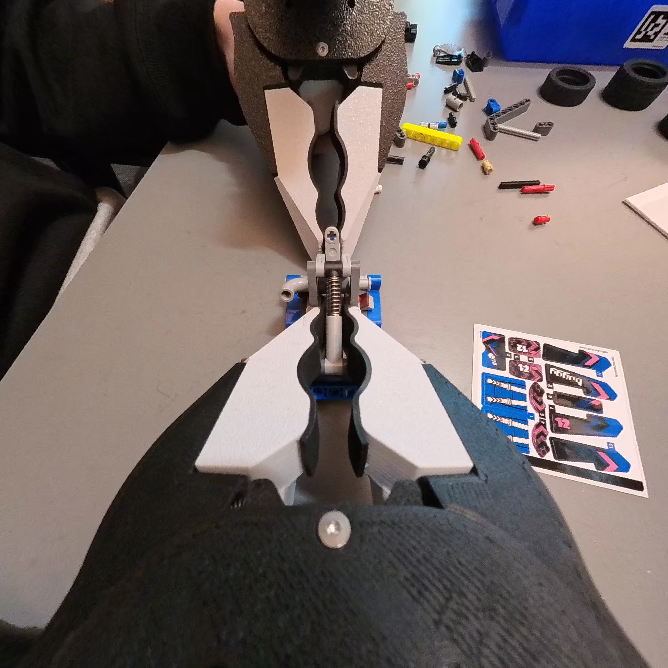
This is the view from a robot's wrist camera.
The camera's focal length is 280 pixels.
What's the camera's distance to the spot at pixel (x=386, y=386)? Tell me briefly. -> Roughly 8.5 cm.
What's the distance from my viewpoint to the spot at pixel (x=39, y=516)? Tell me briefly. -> 13.7 cm from the camera.
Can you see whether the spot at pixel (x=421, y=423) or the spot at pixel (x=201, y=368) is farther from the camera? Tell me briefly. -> I think the spot at pixel (x=201, y=368).
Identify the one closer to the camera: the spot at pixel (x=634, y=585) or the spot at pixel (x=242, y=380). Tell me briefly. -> The spot at pixel (x=242, y=380) is nearer the lens.
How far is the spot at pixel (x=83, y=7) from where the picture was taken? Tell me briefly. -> 21.6 cm or so.
